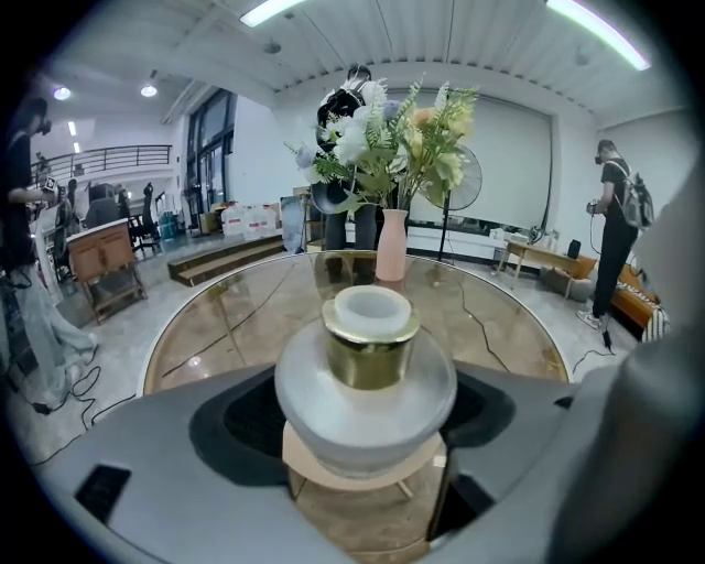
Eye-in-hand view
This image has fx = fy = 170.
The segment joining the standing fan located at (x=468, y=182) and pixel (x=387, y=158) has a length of 187.3 centimetres.
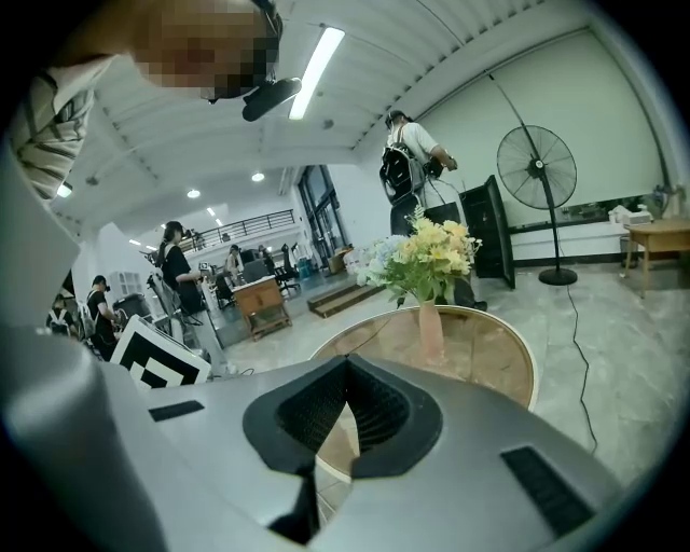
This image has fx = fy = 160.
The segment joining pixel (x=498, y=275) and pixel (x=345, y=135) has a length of 326.1 centimetres.
